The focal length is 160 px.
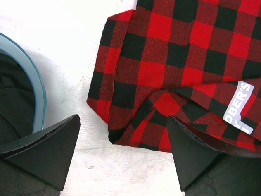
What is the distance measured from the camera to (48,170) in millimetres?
91

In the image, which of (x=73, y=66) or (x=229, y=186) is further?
(x=73, y=66)

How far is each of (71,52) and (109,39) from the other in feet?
0.207

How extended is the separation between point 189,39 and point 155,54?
6.7 centimetres

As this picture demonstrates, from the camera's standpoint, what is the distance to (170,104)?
0.861ft

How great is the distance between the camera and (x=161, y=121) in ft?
0.887

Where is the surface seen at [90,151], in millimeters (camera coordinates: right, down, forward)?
(-67, 89, 270)

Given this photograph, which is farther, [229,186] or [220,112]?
[220,112]

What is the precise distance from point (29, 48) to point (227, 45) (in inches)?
12.91

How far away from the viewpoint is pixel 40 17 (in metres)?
0.238

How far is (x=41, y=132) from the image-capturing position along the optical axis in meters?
0.099

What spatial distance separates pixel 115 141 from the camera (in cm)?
25.2

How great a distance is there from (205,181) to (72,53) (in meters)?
0.241

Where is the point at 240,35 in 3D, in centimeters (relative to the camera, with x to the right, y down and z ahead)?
(19.7, -11.1, 28.9)

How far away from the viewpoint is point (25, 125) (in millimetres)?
210

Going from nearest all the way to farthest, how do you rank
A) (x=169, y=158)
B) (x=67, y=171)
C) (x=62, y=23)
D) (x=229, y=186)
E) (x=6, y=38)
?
1. (x=229, y=186)
2. (x=67, y=171)
3. (x=6, y=38)
4. (x=62, y=23)
5. (x=169, y=158)

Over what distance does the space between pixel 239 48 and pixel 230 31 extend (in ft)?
0.114

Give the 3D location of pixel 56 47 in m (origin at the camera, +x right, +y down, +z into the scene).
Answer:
(-0.112, -0.077, 0.246)

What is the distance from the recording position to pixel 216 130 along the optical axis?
29.3 centimetres

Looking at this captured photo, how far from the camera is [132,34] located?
0.816 feet

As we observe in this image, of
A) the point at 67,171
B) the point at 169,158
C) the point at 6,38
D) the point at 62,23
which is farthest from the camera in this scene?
the point at 169,158

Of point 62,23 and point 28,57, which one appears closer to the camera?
point 28,57

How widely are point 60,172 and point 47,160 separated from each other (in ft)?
0.069
